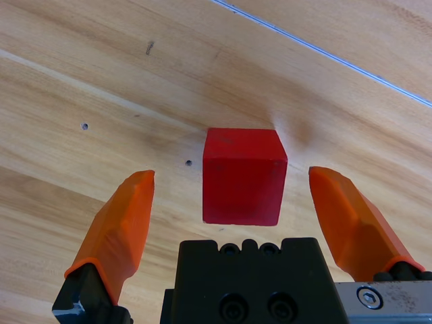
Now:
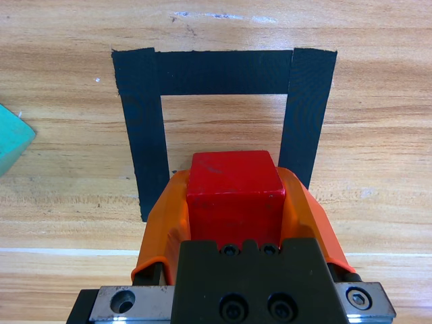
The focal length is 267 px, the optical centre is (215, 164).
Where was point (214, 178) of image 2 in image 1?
moved
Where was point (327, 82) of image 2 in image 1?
out of view
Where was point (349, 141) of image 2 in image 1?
out of view
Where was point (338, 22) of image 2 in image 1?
out of view
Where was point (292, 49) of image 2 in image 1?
out of view
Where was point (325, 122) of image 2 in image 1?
out of view
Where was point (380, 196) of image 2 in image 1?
out of view
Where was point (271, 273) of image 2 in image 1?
on the gripper
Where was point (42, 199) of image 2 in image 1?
out of view
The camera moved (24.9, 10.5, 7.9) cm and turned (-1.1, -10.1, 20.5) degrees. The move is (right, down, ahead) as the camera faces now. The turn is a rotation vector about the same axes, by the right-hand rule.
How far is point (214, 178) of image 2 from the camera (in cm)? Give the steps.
Same point in image 1: it moved, so can't triangulate
Estimated depth: about 11.5 cm
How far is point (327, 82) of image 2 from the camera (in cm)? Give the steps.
Same point in image 1: out of view, so can't triangulate
Estimated depth: about 12.6 cm
